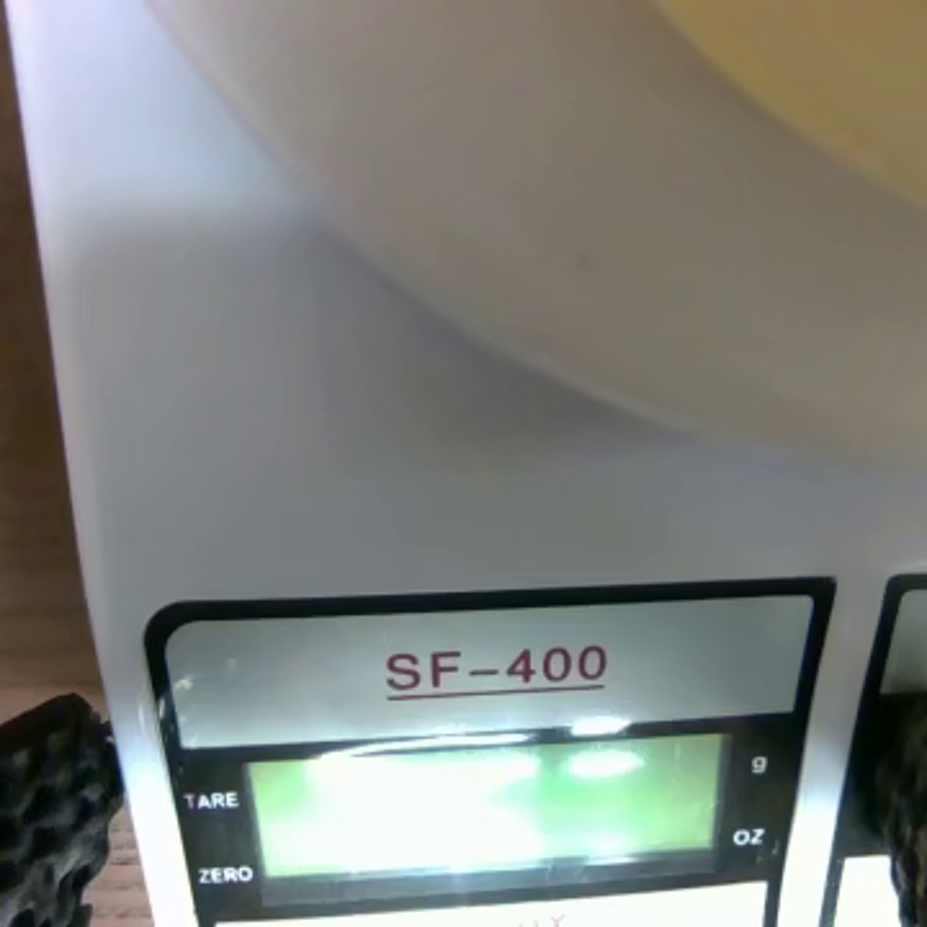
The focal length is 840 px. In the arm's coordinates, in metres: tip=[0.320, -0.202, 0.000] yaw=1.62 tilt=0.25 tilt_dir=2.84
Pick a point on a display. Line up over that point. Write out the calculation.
Display: at (493, 802)
Going straight down, the gripper lands at: (505, 760)
Error right in the image ≈ -0.002 m
Error up in the image ≈ -0.001 m
Image right, in the arm's axes = (cos(yaw), sin(yaw)) = (cos(1.62), sin(1.62)) = (-0.049, 0.999)
Image up, in the arm's axes = (-sin(yaw), cos(yaw)) = (-0.999, -0.049)
Move = error right * image right + error up * image up = -0.002 * (-0.049, 0.999) + (-0.001) * (-0.999, -0.049) = (0.001, -0.002) m
Target = tip + move = (0.320, -0.202) + (0.001, -0.002) = (0.321, -0.204) m
Length of the move = sqrt(0.001^2 + (-0.002)^2) = 0.002 m
Already lined up (within 0.02 m)? 0.002 < 0.02, so yes
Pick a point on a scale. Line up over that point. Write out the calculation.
Scale: at (503, 621)
Going straight down, the gripper lands at: (505, 760)
Error right in the image ≈ -0.001 m
Error up in the image ≈ 0.021 m
Image right, in the arm's axes = (cos(yaw), sin(yaw)) = (cos(1.62), sin(1.62)) = (-0.049, 0.999)
Image up, in the arm's axes = (-sin(yaw), cos(yaw)) = (-0.999, -0.049)
Move = error right * image right + error up * image up = -0.001 * (-0.049, 0.999) + 0.021 * (-0.999, -0.049) = (-0.021, -0.002) m
Target = tip + move = (0.320, -0.202) + (-0.021, -0.002) = (0.299, -0.204) m
Length of the move = sqrt((-0.021)^2 + (-0.002)^2) = 0.021 m
Already lined up (within 0.02 m)? 0.021 >= 0.02, so no
